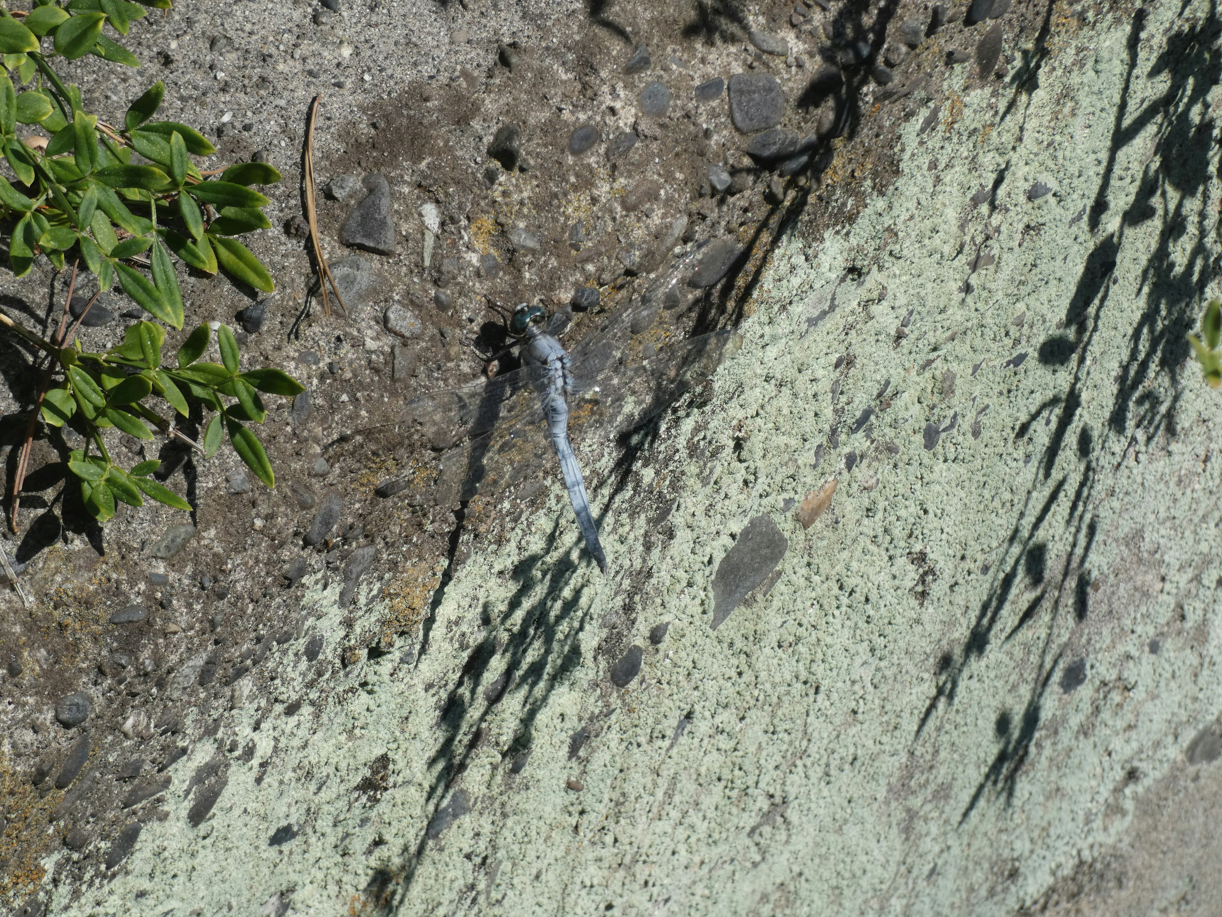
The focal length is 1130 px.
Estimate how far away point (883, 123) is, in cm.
23.6
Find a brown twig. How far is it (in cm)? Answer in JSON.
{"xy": [38, 404], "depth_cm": 18.2}
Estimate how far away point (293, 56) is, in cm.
19.9
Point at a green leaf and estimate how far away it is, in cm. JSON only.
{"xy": [228, 195], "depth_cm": 17.7}
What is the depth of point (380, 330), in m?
0.209
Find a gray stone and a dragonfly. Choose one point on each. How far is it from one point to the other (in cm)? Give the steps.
Gray stone: pixel (747, 565), depth ≈ 24.5 cm
Dragonfly: pixel (565, 397), depth ≈ 22.9 cm
Offset in the image plane ≈ 5.2 cm
Depth offset = 24.5 - 22.9 = 1.6 cm
Total distance = √(offset in the image plane² + depth offset²) = √(5.2² + 1.6²) = 5.4 cm
